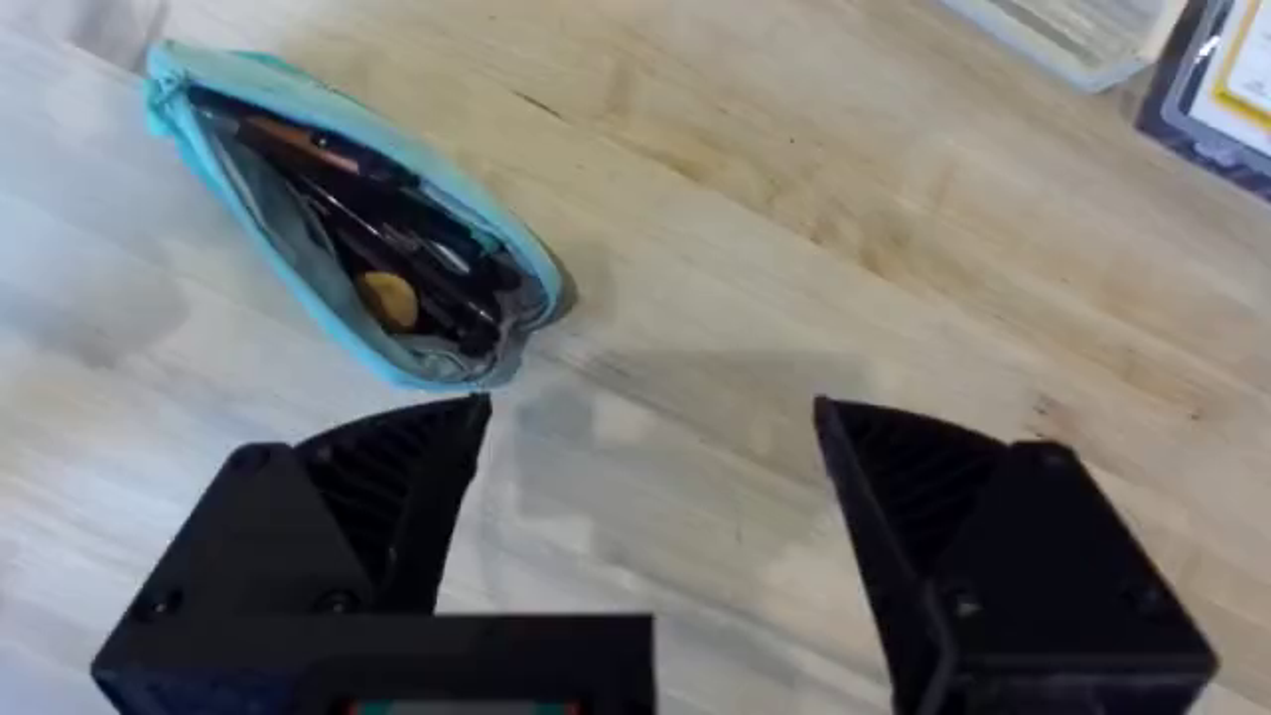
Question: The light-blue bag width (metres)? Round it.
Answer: 0.09m

